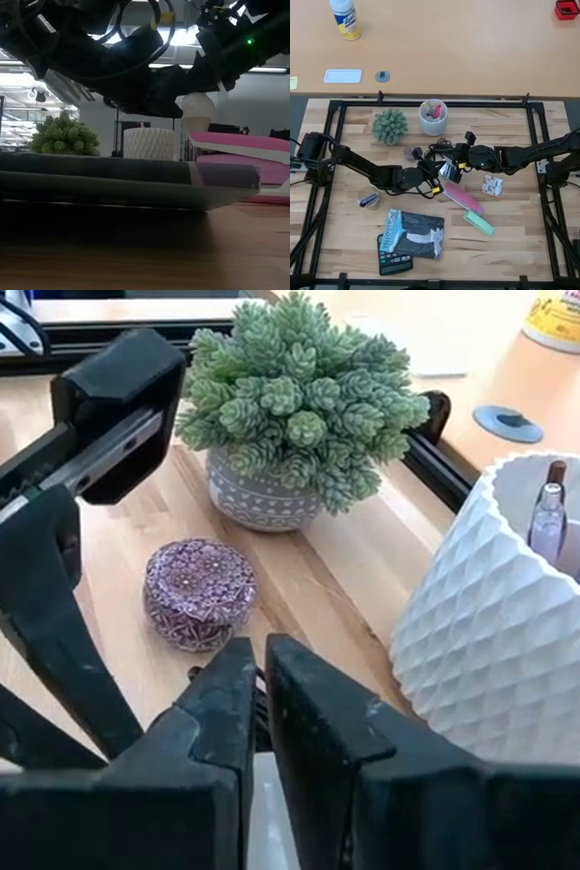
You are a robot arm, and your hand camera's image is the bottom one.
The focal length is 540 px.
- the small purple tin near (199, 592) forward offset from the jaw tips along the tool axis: 6.2 inches
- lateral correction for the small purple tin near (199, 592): left
